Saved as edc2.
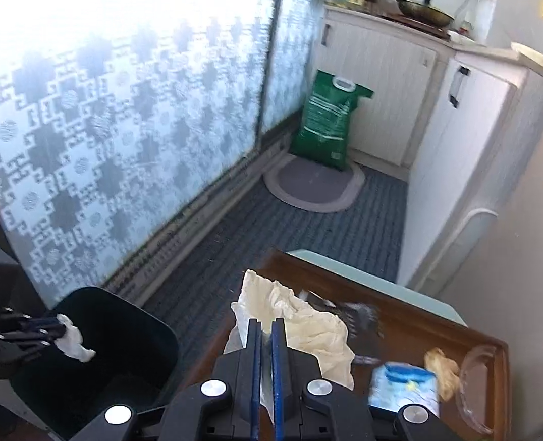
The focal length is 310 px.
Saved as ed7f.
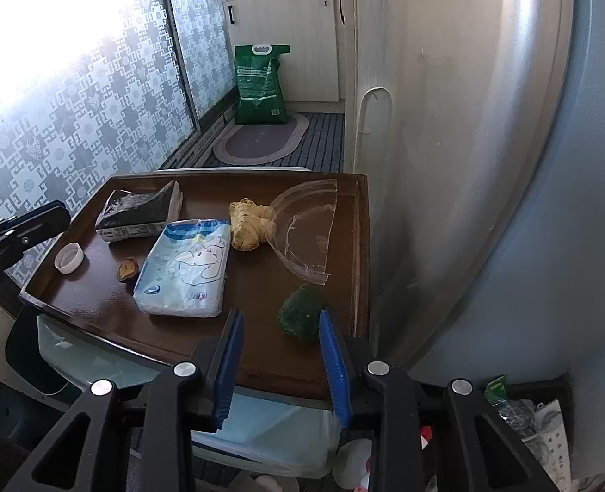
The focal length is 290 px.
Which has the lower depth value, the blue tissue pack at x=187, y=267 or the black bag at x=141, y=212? blue tissue pack
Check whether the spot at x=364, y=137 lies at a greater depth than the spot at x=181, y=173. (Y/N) Y.
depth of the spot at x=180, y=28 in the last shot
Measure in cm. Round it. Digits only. 80
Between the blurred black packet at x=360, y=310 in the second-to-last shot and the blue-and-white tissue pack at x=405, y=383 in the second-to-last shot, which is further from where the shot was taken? blurred black packet
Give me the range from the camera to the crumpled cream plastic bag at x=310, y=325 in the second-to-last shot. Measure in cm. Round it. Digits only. 14
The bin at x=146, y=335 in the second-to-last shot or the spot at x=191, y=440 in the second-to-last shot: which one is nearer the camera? spot at x=191, y=440 in the second-to-last shot
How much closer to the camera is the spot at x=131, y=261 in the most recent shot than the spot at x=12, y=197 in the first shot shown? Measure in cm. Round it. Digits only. 14
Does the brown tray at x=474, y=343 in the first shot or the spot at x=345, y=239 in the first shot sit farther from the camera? spot at x=345, y=239 in the first shot
